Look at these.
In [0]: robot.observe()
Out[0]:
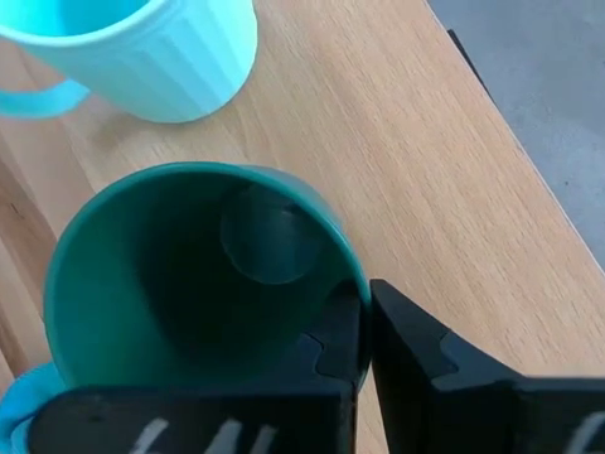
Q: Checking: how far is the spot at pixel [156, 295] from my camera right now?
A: 0.131 metres
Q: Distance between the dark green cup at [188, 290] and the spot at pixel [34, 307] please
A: 0.303 metres
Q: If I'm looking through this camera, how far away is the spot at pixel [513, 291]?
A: 0.189 metres
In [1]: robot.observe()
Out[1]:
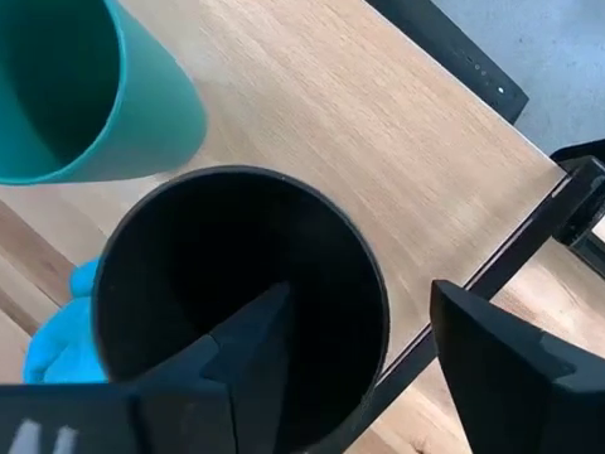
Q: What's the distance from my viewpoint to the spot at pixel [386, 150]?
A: 0.224 metres
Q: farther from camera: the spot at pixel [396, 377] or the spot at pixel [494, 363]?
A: the spot at pixel [396, 377]
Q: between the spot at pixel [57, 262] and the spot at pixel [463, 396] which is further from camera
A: the spot at pixel [57, 262]
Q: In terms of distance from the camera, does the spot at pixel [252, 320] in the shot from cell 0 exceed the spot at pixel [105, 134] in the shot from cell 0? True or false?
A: false
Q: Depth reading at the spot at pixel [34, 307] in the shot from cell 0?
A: 0.371 metres
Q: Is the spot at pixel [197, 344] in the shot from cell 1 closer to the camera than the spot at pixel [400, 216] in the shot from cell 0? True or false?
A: true
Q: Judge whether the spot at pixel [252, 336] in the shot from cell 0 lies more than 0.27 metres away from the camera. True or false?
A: false
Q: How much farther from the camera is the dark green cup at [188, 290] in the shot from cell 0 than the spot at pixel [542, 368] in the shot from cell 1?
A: 0.085 metres
